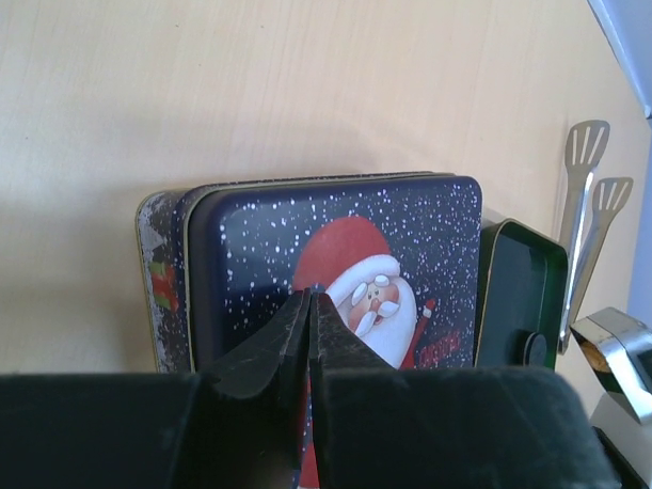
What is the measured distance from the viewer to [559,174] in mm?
488

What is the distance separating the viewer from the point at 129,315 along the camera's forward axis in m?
0.18

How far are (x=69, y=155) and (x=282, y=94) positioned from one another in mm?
110

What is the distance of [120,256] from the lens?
0.18 metres

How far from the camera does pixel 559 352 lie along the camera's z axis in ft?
1.52

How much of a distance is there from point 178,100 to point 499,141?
0.998 feet

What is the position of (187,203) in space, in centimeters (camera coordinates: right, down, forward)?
(-4.6, -1.4, 13.9)

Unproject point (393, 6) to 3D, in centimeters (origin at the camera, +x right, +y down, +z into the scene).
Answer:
(4.5, -16.0, 28.3)

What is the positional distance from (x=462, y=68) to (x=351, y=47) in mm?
128

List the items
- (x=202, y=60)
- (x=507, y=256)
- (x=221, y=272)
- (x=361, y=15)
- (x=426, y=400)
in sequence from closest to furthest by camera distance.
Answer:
(x=426, y=400), (x=221, y=272), (x=202, y=60), (x=361, y=15), (x=507, y=256)

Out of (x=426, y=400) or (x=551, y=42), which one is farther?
(x=551, y=42)

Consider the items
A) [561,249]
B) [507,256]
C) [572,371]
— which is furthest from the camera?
[572,371]

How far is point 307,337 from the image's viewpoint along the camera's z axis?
0.12 m

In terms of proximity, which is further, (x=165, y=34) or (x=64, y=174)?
(x=165, y=34)

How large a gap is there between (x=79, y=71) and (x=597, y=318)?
257 mm

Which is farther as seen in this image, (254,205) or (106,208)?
(106,208)

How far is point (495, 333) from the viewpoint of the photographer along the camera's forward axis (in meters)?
0.40

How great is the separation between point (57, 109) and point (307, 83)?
5.03 inches

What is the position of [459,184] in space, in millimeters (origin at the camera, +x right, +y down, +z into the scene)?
(67, -30, 209)

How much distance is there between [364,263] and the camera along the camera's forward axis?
0.17 meters

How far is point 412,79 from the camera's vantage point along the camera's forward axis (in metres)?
0.30

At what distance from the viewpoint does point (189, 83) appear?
0.634ft

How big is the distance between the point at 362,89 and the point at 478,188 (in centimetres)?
10.1
